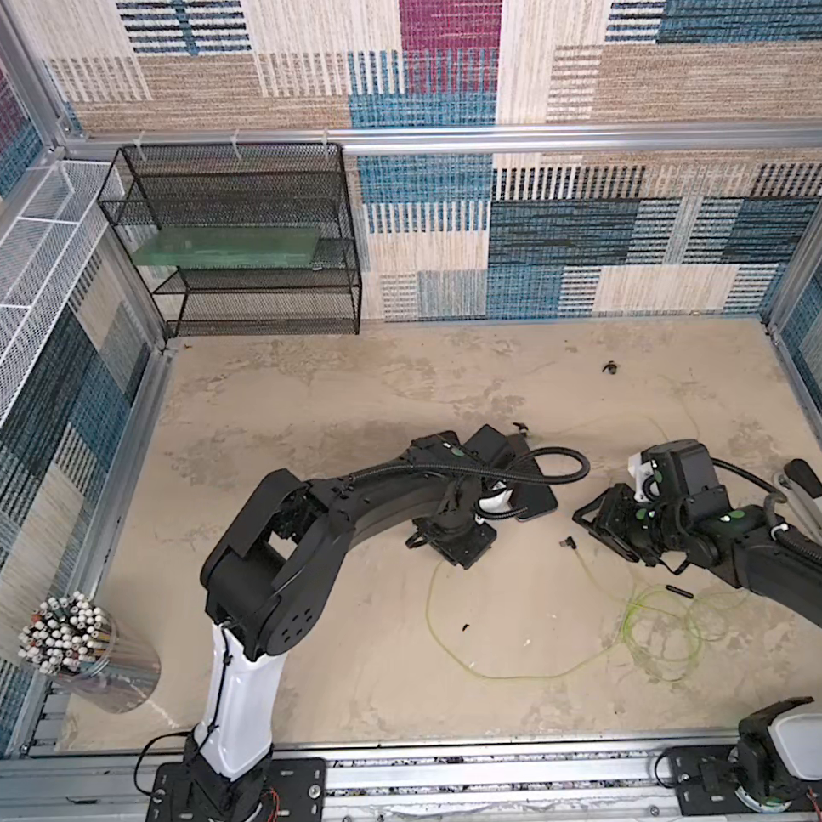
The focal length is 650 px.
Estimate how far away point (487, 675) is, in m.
0.834
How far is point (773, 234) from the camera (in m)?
1.131
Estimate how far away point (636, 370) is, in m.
1.173
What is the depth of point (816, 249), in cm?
112.6
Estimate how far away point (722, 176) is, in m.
1.047
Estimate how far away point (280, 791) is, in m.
0.746
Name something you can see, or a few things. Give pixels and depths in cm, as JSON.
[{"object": "black wire mesh shelf", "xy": [240, 239], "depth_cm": 108.3}, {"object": "white wire mesh basket", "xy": [25, 306], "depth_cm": 72.7}, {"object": "green board on shelf", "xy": [154, 246], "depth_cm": 103.1}, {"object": "clear cup of coloured sticks", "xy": [69, 638], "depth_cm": 68.3}]
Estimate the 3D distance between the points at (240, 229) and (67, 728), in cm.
76.1
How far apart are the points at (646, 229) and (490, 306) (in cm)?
31.6
